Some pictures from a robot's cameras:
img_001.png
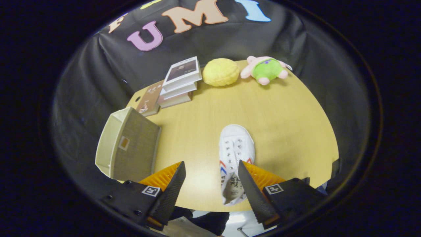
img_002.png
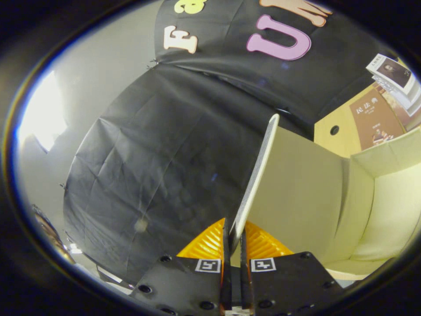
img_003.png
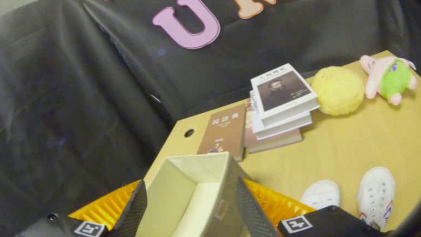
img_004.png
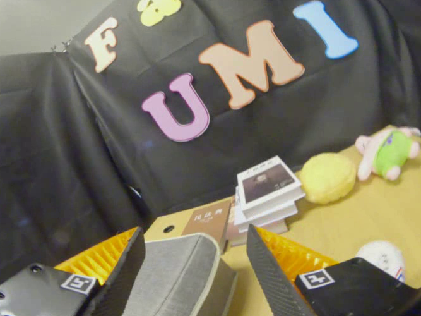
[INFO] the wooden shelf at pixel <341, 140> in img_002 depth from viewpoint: 41.4 centimeters
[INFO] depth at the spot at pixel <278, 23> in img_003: 64.0 centimeters
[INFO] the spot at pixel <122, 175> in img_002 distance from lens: 68.9 centimeters
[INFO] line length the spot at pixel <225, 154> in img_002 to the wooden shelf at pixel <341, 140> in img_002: 56.9 centimeters
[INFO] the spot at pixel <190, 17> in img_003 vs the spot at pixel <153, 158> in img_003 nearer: The spot at pixel <190, 17> in img_003
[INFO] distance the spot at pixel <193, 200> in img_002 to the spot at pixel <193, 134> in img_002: 38.9 centimeters
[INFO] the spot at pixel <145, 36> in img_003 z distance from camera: 87.0 centimeters
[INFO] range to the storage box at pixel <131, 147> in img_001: 24.9 centimeters
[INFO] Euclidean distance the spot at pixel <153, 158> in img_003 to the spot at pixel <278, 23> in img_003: 102.6 centimeters
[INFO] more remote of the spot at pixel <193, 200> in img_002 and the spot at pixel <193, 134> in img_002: The spot at pixel <193, 134> in img_002
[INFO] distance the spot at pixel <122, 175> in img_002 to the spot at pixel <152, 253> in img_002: 50.4 centimeters
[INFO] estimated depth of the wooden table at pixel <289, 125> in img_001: 27.9 centimeters
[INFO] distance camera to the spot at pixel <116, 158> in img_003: 80.8 centimeters
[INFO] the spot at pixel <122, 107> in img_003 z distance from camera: 93.3 centimeters
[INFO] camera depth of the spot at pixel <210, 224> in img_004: 64.7 centimeters
